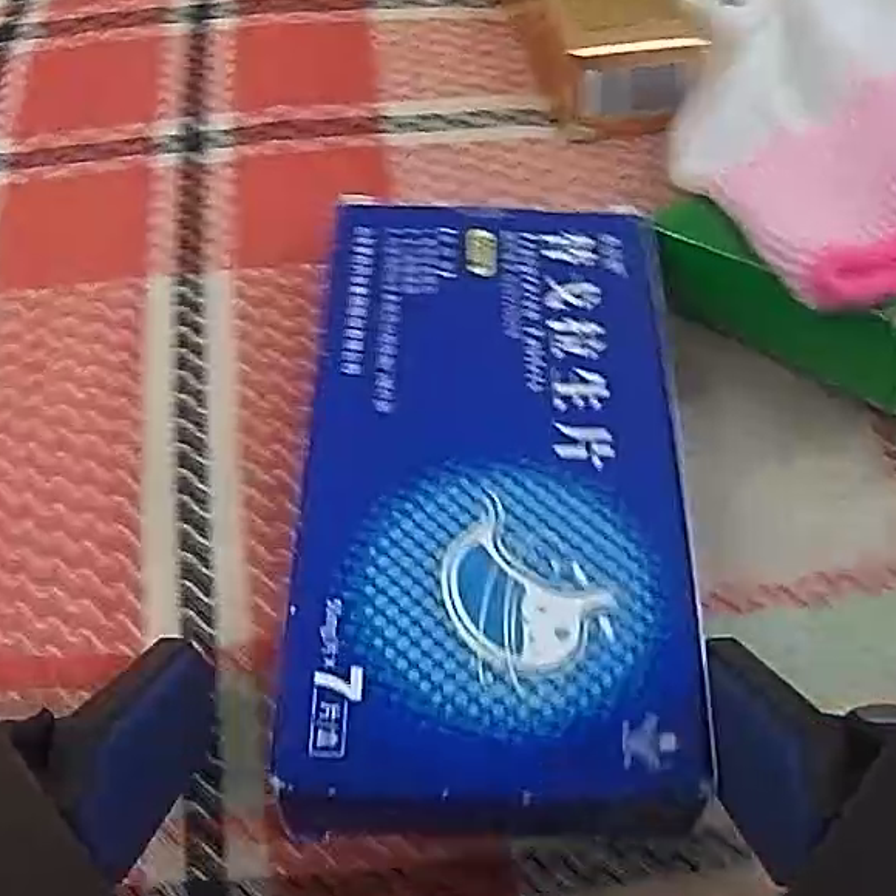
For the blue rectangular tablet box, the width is 5.0 cm.
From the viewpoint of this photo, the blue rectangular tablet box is 13.8 cm away.
